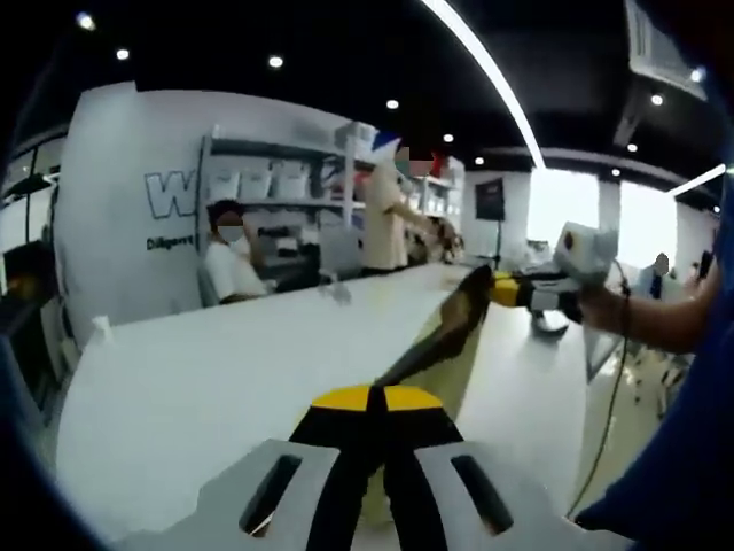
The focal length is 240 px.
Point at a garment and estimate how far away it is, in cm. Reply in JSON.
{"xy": [385, 253], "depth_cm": 156.4}
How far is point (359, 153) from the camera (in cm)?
259.9
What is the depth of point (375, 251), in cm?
158.3
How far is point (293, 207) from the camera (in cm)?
277.9
